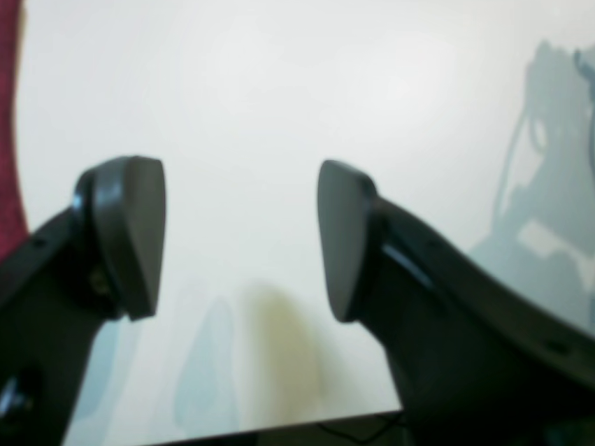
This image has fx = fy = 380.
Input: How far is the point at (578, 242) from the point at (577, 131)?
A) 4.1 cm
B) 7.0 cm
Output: B) 7.0 cm
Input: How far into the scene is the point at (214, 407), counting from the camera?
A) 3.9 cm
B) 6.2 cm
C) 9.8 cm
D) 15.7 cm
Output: D) 15.7 cm
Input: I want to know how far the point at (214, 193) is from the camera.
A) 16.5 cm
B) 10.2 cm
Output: A) 16.5 cm
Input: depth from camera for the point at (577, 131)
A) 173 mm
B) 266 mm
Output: B) 266 mm
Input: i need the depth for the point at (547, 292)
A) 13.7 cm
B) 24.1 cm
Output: B) 24.1 cm
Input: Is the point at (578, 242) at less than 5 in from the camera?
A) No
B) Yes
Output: A) No
